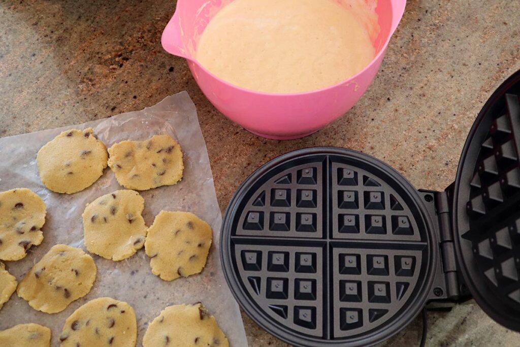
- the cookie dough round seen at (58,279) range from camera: 70.3 cm.
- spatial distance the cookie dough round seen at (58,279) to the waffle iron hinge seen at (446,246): 37.8 cm.
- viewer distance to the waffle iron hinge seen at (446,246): 64.1 cm.
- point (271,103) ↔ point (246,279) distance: 16.4 cm.
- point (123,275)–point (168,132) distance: 16.7 cm.
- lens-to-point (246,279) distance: 65.2 cm.
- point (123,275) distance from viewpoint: 71.4 cm.
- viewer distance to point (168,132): 78.3 cm.
